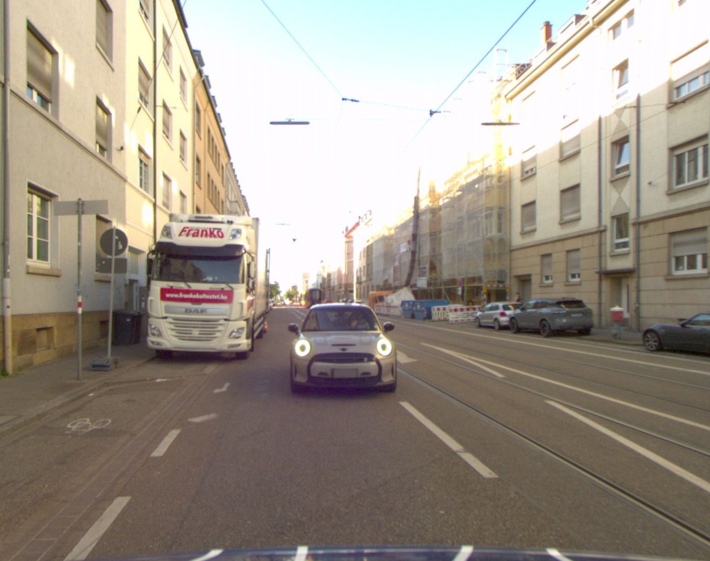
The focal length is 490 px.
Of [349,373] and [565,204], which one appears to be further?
[565,204]

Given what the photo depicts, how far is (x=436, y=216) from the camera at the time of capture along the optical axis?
43.0 meters

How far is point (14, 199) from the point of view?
8884 mm

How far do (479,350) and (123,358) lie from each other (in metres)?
10.4

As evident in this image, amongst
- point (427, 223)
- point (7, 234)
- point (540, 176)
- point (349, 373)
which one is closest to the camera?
point (349, 373)

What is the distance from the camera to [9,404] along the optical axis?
6.66 metres

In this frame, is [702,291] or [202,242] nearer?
[202,242]

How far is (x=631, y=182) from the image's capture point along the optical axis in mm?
22311

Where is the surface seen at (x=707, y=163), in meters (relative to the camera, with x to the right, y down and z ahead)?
(12.20, -4.06, 18.86)

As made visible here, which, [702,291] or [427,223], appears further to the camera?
[427,223]

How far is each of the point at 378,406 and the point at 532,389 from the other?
125 inches

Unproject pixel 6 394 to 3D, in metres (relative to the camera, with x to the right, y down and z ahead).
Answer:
(-5.74, 1.86, 7.31)

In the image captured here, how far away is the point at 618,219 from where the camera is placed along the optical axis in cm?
2322

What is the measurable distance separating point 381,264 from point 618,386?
178 ft

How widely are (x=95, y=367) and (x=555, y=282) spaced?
24407 mm

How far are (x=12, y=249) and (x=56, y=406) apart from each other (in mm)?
3913

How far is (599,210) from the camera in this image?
2421cm

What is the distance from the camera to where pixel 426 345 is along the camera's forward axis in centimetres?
1672

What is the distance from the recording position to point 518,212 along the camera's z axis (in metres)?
31.9

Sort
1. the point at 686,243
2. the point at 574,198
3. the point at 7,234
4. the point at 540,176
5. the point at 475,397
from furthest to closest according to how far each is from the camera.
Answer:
the point at 540,176 > the point at 574,198 > the point at 686,243 > the point at 7,234 > the point at 475,397

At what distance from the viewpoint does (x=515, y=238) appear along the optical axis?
3228 cm

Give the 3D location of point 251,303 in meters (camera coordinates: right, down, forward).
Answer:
(-2.77, 0.62, 12.54)

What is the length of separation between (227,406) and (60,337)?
19.5 feet
